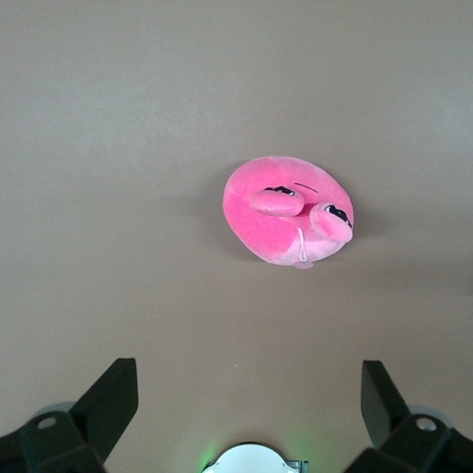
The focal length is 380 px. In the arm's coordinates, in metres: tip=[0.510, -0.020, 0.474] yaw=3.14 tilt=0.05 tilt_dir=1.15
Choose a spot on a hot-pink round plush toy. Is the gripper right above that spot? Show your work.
Hot-pink round plush toy: at (287, 209)
Spot straight below the gripper: (271, 251)
Error right in the picture ~ 0.020 m
Error up in the picture ~ 0.060 m
Picture right, in the arm's axes = (cos(yaw), sin(yaw)) = (cos(3.14), sin(3.14)) = (-1.000, 0.002)
Picture up, in the arm's axes = (-sin(yaw), cos(yaw)) = (-0.002, -1.000)
Move = error right * picture right + error up * picture up = 0.020 * (-1.000, 0.002) + 0.060 * (-0.002, -1.000) = (-0.020, -0.060) m
Target = tip + move = (0.510, -0.020) + (-0.020, -0.060) = (0.490, -0.080) m
Distance to move = sqrt((-0.020)**2 + (-0.060)**2) = 0.063 m
Lined up (within 0.02 m)? 0.063 >= 0.02, so no
